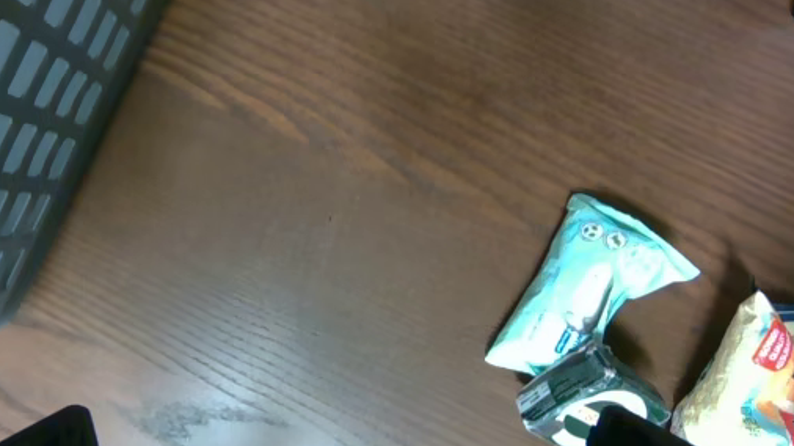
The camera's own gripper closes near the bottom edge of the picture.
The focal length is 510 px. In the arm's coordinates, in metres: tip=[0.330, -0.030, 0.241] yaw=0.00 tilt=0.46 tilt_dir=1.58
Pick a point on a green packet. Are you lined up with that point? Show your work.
Green packet: at (590, 382)
Going straight down, the gripper lands at: (335, 308)
Offset right in the image ≈ 0.147 m
Offset up in the image ≈ -0.035 m
Image right, in the arm's axes = (cos(yaw), sin(yaw)) = (cos(0.00), sin(0.00)) = (1.000, 0.000)
Image up, in the arm's axes = (-sin(yaw), cos(yaw)) = (0.000, 1.000)
Move = offset right × image right + offset up × image up = 0.147 × (1.000, 0.000) + (-0.035) × (0.000, 1.000) = (0.147, -0.035) m
New position = tip + move = (0.330, -0.030) + (0.147, -0.035) = (0.477, -0.065) m
Length of the move = √(0.147² + (-0.035)²) = 0.151 m
Lined up (within 0.02 m)? 0.151 ≥ 0.02, so no
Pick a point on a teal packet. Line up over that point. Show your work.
Teal packet: at (611, 263)
Going straight down, the gripper lands at: (335, 308)
Offset right in the image ≈ 0.168 m
Offset up in the image ≈ 0.034 m
Image right, in the arm's axes = (cos(yaw), sin(yaw)) = (cos(0.00), sin(0.00)) = (1.000, 0.000)
Image up, in the arm's axes = (-sin(yaw), cos(yaw)) = (0.000, 1.000)
Move = offset right × image right + offset up × image up = 0.168 × (1.000, 0.000) + 0.034 × (0.000, 1.000) = (0.168, 0.034) m
New position = tip + move = (0.330, -0.030) + (0.168, 0.034) = (0.498, 0.004) m
Length of the move = √(0.168² + 0.034²) = 0.171 m
Lined up already (within 0.02 m)? 0.171 ≥ 0.02, so no
